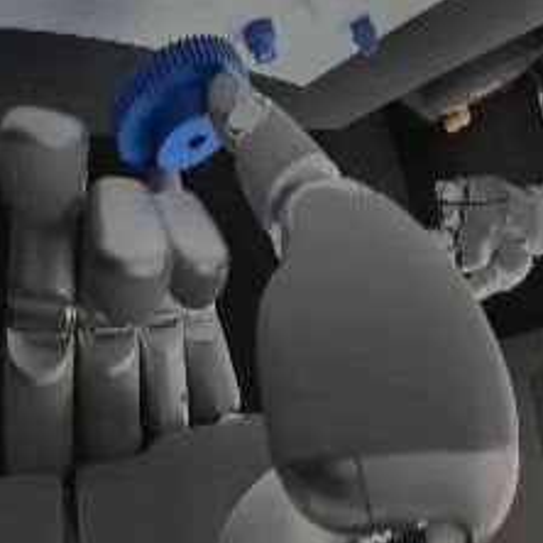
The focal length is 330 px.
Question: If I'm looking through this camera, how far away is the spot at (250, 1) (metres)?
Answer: around 0.164 metres

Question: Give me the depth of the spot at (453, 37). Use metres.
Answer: around 0.387 metres

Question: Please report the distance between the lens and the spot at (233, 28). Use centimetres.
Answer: around 18.4 centimetres

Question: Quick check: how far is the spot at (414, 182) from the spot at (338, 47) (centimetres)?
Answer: around 276.8 centimetres

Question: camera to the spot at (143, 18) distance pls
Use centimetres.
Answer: around 13.9 centimetres

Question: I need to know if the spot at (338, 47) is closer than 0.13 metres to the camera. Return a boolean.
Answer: false

